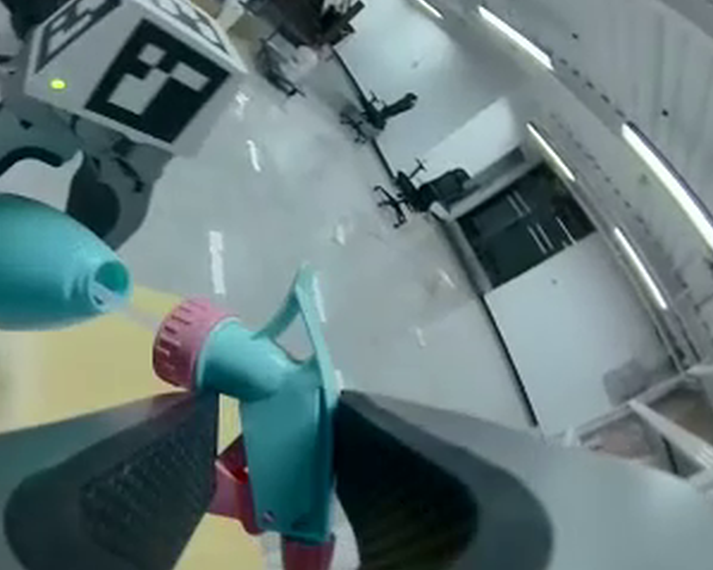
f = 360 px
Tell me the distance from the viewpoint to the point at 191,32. Close to 4.7 inches.
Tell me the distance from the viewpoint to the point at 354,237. Close to 141.5 inches.
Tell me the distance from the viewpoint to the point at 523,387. Close to 239.4 inches.
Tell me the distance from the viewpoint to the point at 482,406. Close to 169.5 inches.
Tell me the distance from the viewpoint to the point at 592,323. Close to 215.4 inches.
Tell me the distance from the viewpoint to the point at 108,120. Close to 5.0 inches.
